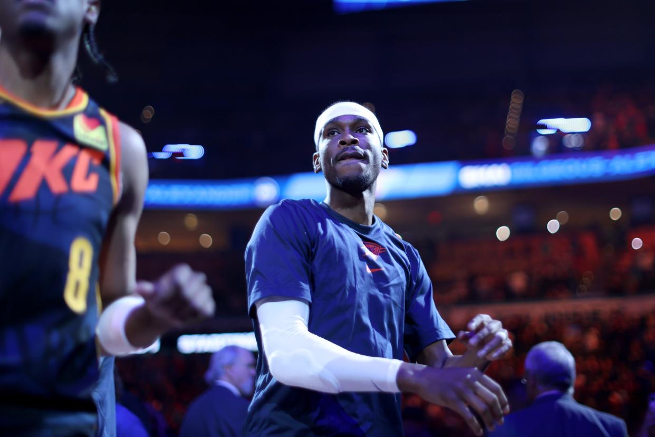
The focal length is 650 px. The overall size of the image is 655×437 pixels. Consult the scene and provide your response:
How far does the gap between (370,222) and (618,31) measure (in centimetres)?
2262

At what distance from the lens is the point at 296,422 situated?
2215mm

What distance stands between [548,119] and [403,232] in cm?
607

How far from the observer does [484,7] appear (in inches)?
922

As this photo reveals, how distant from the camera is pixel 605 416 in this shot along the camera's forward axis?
4012 millimetres

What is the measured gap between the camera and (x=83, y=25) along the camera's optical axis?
5.58 ft

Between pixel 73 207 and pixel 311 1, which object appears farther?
pixel 311 1

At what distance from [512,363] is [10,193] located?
14053 millimetres

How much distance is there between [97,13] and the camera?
1.77 metres

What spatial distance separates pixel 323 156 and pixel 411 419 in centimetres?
359

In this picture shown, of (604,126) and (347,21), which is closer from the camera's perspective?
(604,126)

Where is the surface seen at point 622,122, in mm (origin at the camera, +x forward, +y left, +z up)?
(18531, -8430, 2750)

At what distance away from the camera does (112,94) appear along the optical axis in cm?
2167

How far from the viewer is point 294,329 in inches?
84.5

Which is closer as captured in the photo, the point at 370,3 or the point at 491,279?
the point at 491,279

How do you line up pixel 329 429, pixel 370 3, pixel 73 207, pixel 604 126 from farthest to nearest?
pixel 370 3, pixel 604 126, pixel 329 429, pixel 73 207

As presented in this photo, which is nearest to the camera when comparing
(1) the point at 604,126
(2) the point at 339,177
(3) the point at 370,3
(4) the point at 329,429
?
(4) the point at 329,429

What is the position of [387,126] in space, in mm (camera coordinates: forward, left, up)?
(21125, -1967, 2997)

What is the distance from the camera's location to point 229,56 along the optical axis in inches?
923

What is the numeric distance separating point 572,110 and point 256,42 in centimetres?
1126

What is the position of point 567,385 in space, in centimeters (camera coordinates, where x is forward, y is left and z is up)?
(414, -153, -107)

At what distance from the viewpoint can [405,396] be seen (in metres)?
11.4

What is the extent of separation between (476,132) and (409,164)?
2.73 metres
